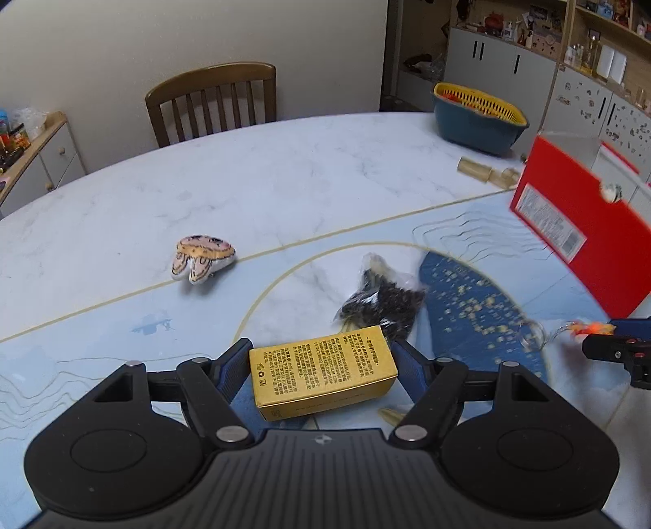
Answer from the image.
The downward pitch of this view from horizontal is 47 deg.
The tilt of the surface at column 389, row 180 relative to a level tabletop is 0 deg.
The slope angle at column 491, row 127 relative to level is 68 deg.
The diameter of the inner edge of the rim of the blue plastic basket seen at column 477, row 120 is 173 mm.
